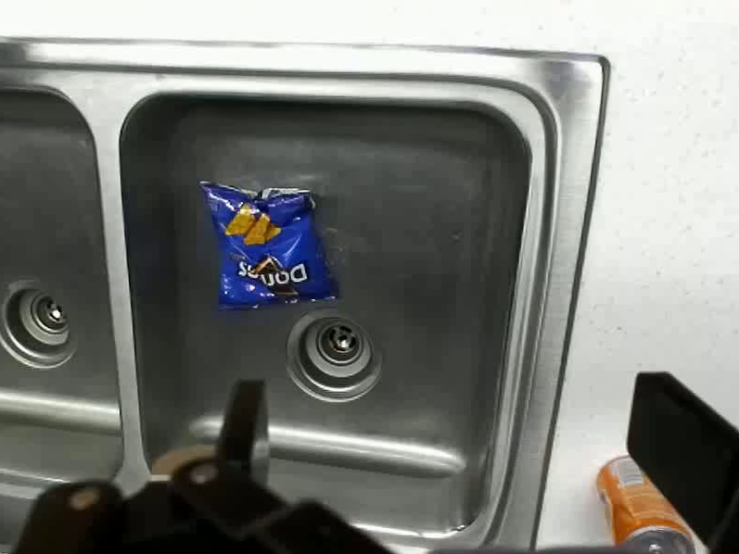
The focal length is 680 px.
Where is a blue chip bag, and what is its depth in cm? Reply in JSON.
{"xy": [275, 271], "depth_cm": 70.4}
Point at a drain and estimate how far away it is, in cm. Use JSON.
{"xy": [334, 359], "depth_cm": 80.5}
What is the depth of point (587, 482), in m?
0.62
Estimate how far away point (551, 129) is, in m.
0.53
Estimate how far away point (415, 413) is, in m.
0.77
